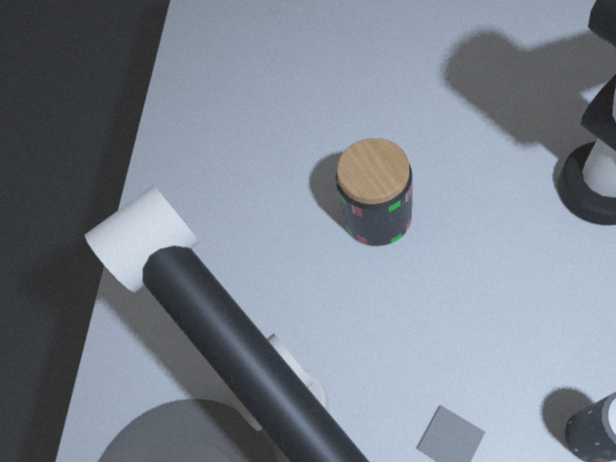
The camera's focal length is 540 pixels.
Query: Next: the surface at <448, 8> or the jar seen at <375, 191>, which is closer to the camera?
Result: The jar seen at <375, 191>
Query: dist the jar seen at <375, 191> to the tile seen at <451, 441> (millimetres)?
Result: Around 283 mm
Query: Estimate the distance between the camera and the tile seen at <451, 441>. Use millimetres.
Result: Around 574 mm
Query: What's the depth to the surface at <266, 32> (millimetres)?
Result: Around 906 mm
